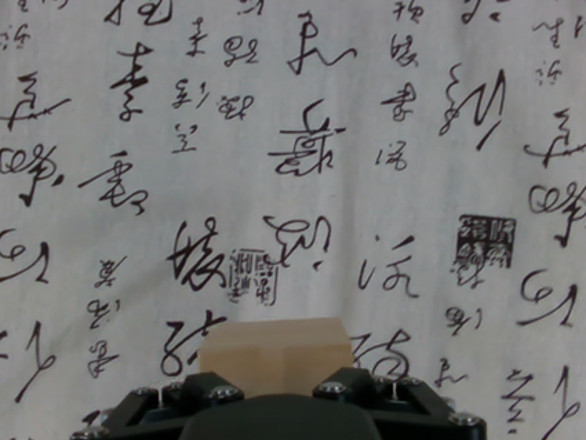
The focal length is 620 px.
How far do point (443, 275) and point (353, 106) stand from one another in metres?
0.108

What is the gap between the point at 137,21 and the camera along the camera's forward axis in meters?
0.351

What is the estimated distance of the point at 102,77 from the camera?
0.352m

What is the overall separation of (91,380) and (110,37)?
19.6cm

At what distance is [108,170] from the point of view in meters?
0.353

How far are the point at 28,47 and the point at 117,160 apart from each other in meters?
0.081

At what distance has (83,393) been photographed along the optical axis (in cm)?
35.9

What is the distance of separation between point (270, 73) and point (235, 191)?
0.227 ft

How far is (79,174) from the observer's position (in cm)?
35.3

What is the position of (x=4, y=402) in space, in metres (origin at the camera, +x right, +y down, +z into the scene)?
(-0.167, 0.105, 0.360)

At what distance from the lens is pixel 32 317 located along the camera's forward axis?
357 millimetres

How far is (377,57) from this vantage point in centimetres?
34.8

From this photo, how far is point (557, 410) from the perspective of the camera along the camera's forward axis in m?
0.357

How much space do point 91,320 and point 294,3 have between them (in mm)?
214

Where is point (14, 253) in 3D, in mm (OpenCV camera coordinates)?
(-160, 19, 356)

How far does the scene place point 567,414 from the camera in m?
0.357

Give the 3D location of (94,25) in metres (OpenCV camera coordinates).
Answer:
(-0.112, -0.110, 0.351)

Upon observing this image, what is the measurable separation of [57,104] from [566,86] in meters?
0.285
